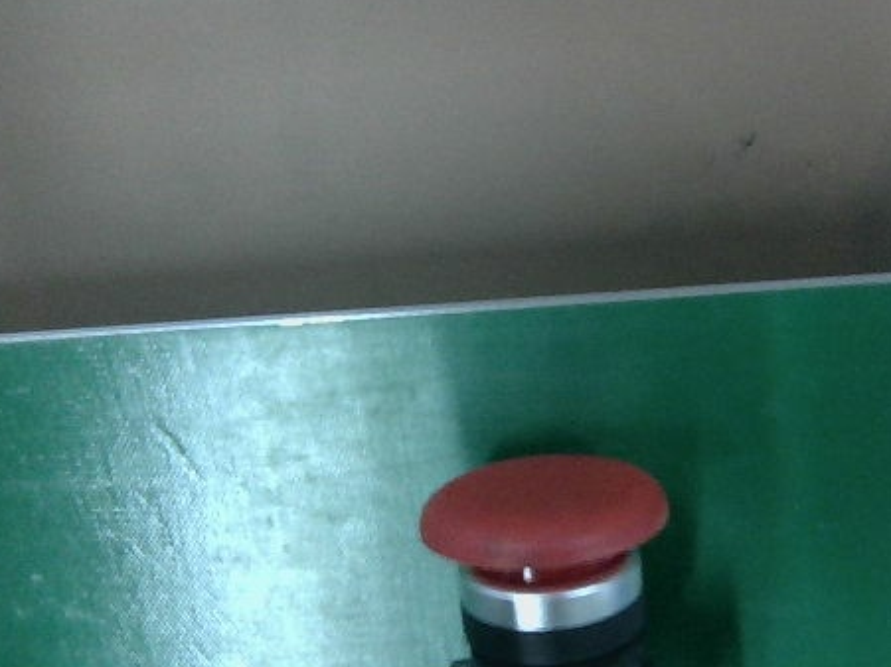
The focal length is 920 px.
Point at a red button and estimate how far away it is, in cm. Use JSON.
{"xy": [552, 514], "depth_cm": 14.2}
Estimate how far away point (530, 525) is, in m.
0.141
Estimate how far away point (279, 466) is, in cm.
17.1
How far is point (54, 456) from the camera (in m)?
0.176
